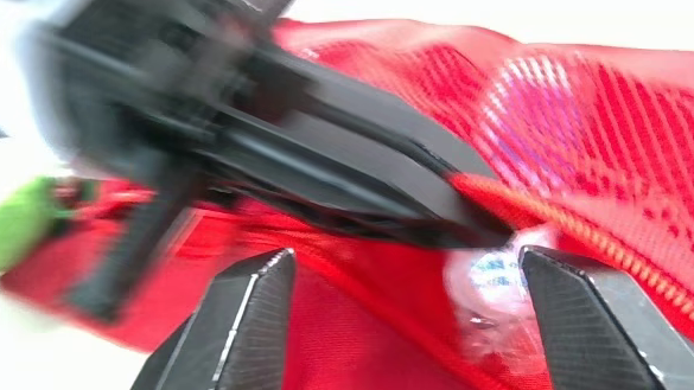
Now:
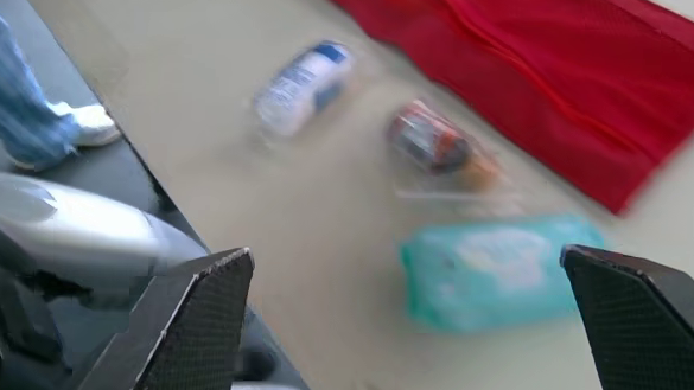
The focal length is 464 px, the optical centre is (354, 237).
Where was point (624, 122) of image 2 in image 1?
out of view
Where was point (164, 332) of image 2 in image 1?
on the gripper
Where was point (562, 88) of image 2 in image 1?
out of view
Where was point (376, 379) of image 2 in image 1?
out of view
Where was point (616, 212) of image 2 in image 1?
out of view
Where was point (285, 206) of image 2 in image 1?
out of view
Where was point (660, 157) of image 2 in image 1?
out of view
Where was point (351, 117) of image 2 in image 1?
out of view
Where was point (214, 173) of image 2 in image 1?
out of view
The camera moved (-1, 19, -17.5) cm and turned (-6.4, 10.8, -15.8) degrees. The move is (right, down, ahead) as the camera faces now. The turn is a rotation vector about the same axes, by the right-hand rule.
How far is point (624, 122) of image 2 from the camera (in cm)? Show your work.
Match in image 1: out of view, so can't triangulate
Depth by eye ≈ 25.9 cm
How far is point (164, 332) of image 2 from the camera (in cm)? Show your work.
Match in image 1: it moves with the camera, so can't triangulate
Depth by eye ≈ 6.3 cm
